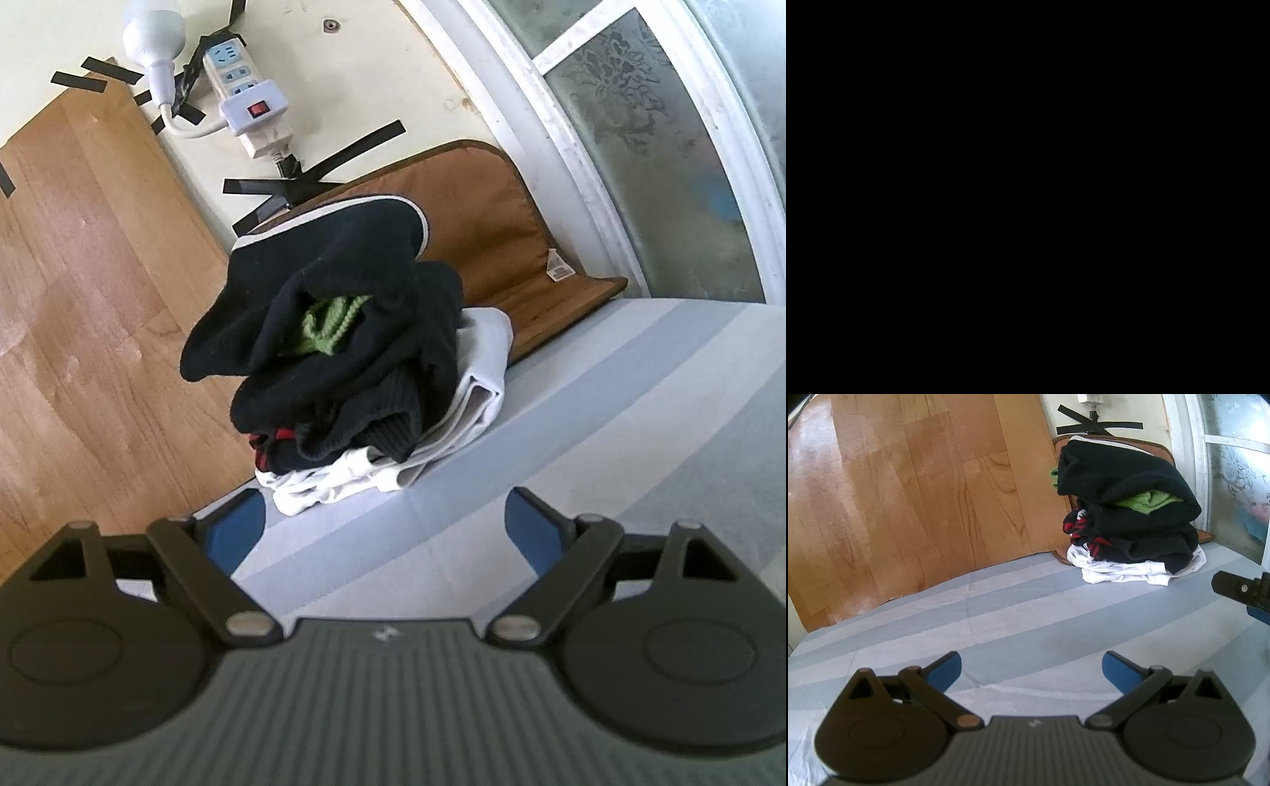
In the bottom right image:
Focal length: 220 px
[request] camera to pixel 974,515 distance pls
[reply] 38.5 centimetres.
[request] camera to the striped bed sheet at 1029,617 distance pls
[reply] 27.6 centimetres.
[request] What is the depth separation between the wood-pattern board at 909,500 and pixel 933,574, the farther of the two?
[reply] 8.5 centimetres.
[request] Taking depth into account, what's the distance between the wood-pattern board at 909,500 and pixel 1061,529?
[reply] 30.0 centimetres.
